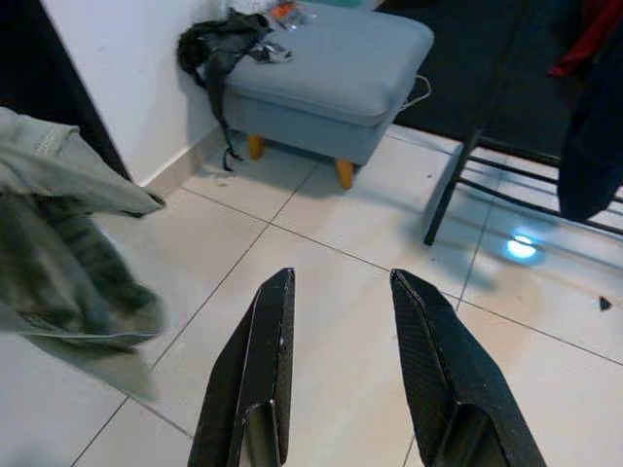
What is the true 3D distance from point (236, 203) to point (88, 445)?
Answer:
around 65.2 cm
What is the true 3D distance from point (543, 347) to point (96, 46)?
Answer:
around 115.5 cm
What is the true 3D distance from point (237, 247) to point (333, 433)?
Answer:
around 50.0 cm
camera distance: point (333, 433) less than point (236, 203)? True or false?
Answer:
true
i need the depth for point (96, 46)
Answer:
around 84.9 cm
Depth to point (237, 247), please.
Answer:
around 103.1 cm
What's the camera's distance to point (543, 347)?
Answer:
around 84.0 cm
